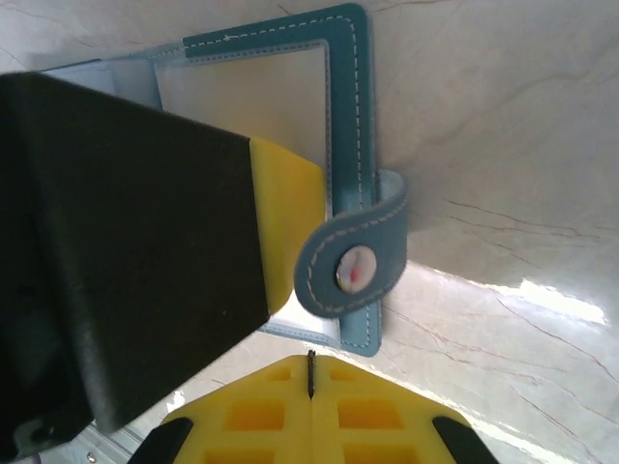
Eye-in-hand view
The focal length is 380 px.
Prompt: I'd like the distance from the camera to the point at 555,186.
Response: Around 8.9 cm.

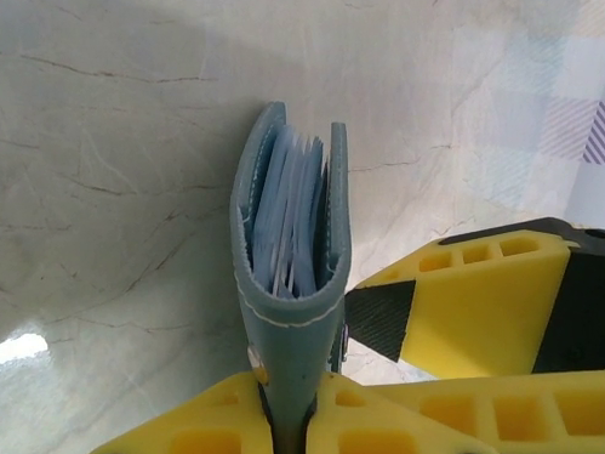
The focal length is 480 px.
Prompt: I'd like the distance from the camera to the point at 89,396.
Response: Around 10.8 cm.

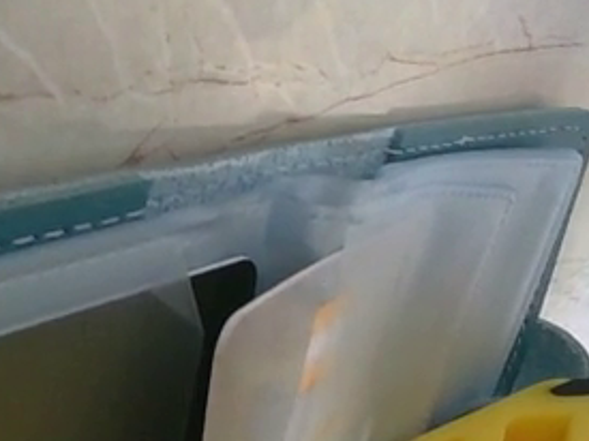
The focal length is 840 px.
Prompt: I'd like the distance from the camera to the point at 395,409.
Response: Around 13.2 cm.

